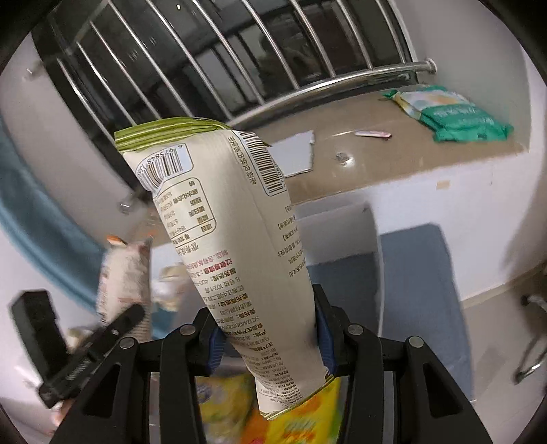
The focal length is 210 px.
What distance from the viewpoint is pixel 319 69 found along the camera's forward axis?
19.43 inches

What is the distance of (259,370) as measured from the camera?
0.092 meters

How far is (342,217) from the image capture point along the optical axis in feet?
0.947

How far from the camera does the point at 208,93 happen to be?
600 millimetres

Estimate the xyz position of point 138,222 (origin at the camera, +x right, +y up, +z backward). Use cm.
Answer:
(-52.0, 5.3, -72.2)

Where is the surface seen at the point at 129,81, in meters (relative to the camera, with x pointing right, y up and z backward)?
(-0.558, 0.616, -0.525)

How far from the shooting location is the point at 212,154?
0.074 m

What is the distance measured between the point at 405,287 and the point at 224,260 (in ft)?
1.012

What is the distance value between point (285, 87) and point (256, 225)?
0.687 m

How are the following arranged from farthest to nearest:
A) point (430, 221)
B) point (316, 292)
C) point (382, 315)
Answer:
point (430, 221) > point (382, 315) > point (316, 292)

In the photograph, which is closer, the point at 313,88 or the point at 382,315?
the point at 382,315

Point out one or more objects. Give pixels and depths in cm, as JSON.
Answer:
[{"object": "beige bag", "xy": [236, 239], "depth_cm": 7.6}]

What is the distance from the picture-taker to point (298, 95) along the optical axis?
1.787 feet

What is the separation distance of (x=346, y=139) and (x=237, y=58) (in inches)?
16.98

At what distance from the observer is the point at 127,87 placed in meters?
0.545

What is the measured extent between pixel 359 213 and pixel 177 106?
74.8 cm

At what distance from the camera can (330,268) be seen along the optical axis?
358 mm

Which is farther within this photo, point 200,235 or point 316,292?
point 316,292
